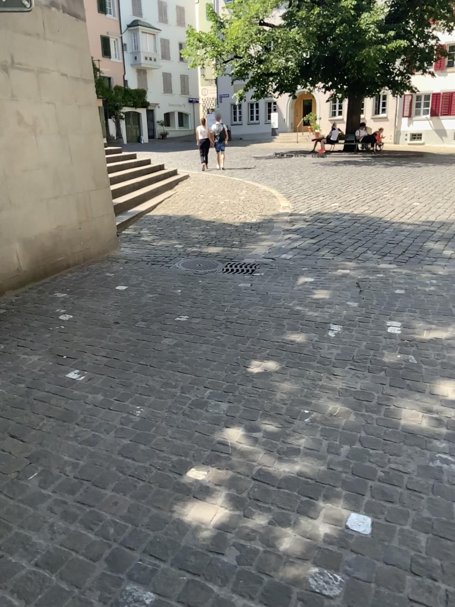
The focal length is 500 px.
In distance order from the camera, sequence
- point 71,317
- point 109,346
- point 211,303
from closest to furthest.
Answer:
point 109,346 → point 71,317 → point 211,303

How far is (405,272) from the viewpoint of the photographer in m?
4.86

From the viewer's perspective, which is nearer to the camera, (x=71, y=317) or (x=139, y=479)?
(x=139, y=479)

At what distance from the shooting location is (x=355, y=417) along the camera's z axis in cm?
254

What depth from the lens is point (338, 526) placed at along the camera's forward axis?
1838 millimetres

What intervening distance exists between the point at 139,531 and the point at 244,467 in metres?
0.54

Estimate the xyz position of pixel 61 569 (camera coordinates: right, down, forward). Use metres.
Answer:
(-0.55, 0.87, 1.65)

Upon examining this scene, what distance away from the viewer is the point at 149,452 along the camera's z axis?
88.5 inches

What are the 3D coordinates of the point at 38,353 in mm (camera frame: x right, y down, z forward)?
(-1224, 331, 3234)

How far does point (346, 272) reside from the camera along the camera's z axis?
4.84m

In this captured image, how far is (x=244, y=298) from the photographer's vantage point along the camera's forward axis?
4.23 metres

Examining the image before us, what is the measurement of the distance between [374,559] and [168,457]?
0.94 m

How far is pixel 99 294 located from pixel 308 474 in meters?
2.82

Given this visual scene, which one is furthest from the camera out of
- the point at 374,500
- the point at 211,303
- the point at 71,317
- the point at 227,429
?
the point at 211,303

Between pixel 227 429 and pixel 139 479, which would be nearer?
pixel 139 479

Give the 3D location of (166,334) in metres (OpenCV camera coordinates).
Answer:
(-0.44, 0.23, 3.56)

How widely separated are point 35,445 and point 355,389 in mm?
1679

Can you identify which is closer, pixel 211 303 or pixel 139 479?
pixel 139 479

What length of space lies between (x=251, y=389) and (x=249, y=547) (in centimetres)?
114

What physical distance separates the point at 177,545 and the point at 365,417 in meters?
1.20

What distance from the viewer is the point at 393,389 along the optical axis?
282 centimetres

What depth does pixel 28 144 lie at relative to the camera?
4.68 meters

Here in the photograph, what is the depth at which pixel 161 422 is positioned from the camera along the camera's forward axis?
8.18ft
